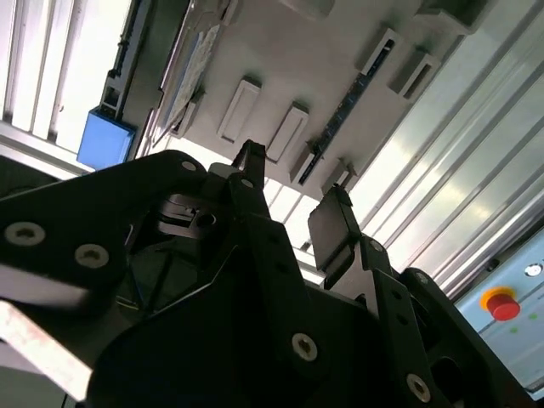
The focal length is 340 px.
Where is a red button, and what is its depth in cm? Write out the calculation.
Location: (503, 308)
Endpoints: (493, 316), (512, 298)
Size in pixels = √((512 − 493)² + (316 − 298)²) = 26 px
Actual size ≈ 2.8 cm
Depth = focal length × actual size ÷ size in pixels = 340 × 2.8 ÷ 26 = 36.6 cm
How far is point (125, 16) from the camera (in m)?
0.27
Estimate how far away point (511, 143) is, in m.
0.32
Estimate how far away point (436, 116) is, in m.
0.31
